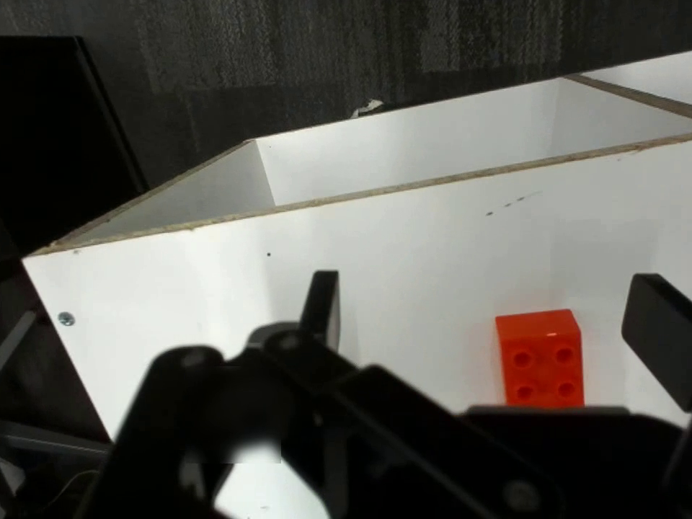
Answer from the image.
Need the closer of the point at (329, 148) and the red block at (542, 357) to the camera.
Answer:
The red block at (542, 357), by the look of it.
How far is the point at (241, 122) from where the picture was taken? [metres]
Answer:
About 1.157 metres from the camera.
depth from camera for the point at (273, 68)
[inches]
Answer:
The camera is 43.6 inches from the point at (273, 68).
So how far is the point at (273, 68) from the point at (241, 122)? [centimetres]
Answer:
I get 13.5 centimetres.
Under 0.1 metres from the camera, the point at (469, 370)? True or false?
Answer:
false
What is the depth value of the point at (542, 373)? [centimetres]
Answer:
It's about 21.1 centimetres away.
